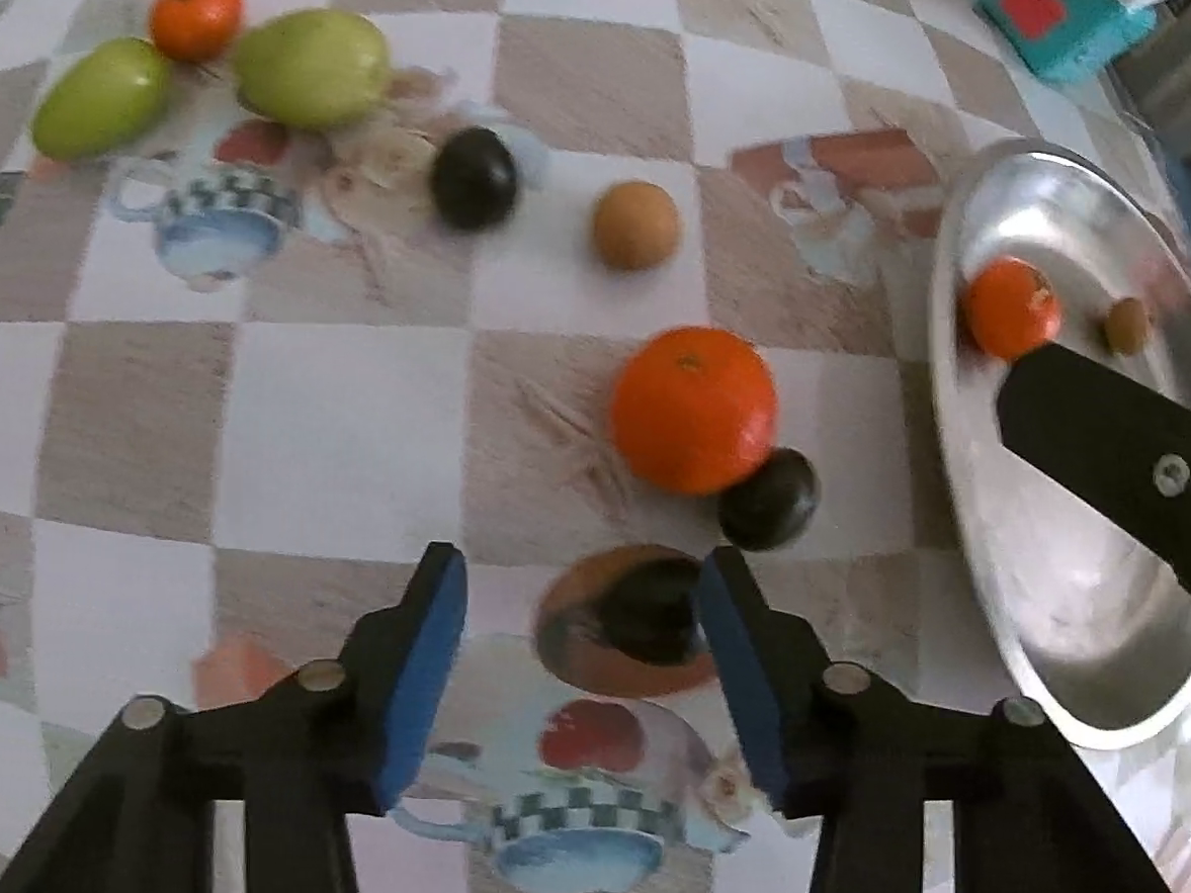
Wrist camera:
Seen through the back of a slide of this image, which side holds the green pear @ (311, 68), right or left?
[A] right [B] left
A
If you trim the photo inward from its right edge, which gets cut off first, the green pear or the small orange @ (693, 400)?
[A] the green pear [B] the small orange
B
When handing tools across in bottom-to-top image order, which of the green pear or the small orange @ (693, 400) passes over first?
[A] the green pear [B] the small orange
B
